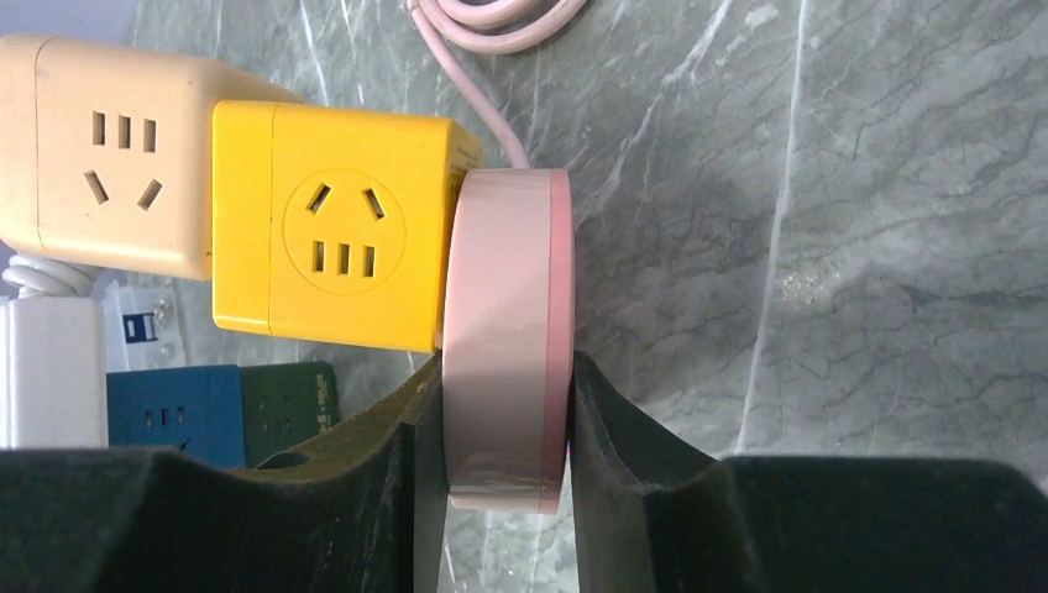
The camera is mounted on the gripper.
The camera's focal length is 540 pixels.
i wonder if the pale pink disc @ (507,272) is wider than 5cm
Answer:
No.
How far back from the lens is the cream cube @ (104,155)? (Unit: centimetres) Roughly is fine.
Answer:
Looks like 13cm.
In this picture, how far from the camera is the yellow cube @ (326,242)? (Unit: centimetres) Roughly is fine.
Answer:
The yellow cube @ (326,242) sits about 13cm away.
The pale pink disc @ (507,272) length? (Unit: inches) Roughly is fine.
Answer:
Roughly 3in.
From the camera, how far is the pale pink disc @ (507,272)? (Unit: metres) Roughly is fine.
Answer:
Looks like 0.12m.
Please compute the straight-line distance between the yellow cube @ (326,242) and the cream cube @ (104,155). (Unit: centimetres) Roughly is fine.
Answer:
Somewhere around 6cm.
